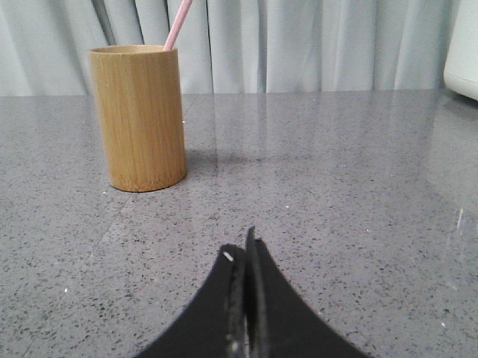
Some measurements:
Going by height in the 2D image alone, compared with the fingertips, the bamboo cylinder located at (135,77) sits higher.
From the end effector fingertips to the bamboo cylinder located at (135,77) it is 24.8 centimeters.
